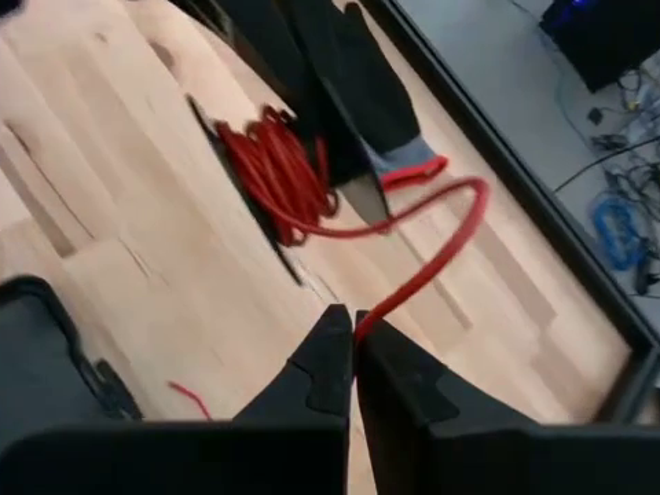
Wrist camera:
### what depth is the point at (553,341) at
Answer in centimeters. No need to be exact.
Somewhere near 39cm.

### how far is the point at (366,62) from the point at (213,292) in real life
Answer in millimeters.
Somewhere around 244mm.

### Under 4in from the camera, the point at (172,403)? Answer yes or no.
no

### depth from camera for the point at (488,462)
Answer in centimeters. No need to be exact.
Roughly 4cm from the viewpoint.

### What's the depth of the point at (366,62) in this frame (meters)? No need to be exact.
Somewhere near 0.39m.

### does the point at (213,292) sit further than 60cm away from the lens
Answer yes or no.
no

